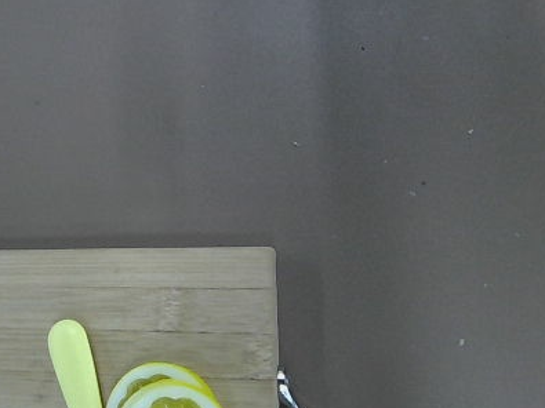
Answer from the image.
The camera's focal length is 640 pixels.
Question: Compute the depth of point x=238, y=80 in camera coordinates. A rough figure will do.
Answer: 34cm.

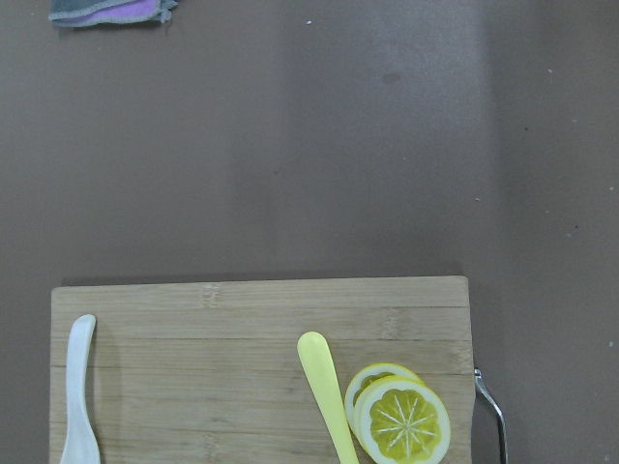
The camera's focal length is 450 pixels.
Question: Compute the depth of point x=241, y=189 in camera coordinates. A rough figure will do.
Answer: 36cm.

